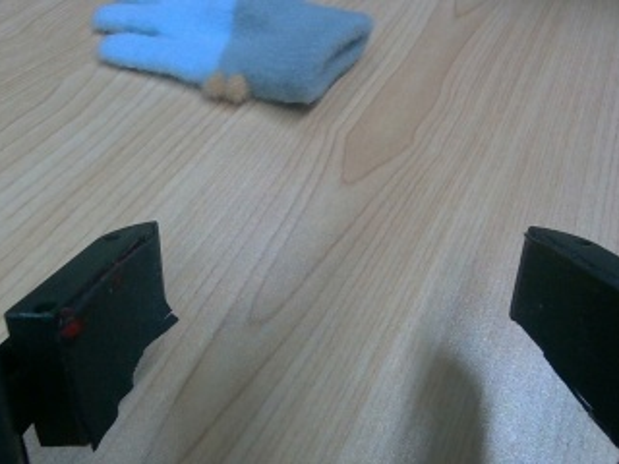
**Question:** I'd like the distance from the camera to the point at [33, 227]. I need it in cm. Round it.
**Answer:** The camera is 13 cm from the point at [33, 227].

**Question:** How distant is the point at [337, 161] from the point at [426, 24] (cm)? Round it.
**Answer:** Approximately 11 cm.

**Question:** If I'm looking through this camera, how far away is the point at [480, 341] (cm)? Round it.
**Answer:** Depth: 11 cm.

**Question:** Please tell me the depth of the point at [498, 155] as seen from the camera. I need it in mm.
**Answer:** Approximately 156 mm.

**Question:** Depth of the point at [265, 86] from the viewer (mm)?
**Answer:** 162 mm from the camera.

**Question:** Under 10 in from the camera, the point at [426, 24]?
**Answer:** yep

